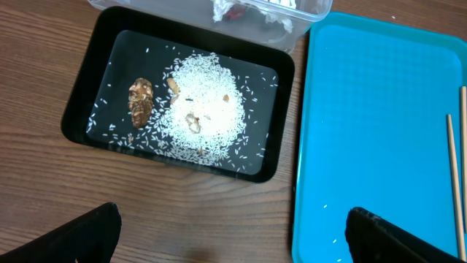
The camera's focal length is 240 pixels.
> Camera view: the black tray near (130, 31) left or right of the gripper? Tell me briefly.
Left, that's it.
> Looking at the image, does the teal tray near (387, 70) sit to the right of the end effector? Answer yes or no.
Yes
> How far does the hand have to reach forward to get level with the black tray near (130, 31)? No need to be exact. Tell me briefly.
0.30 metres more.
> I'd like to know the vertical offset, gripper frame, from my fingers' line to the black tray near (130, 31). No need to be exact. Tell me briefly.
You need 0.05 metres up.
> What's the camera's distance to the teal tray near (387, 70)? No need to be exact. Tell me briefly.
0.39 metres from the camera.
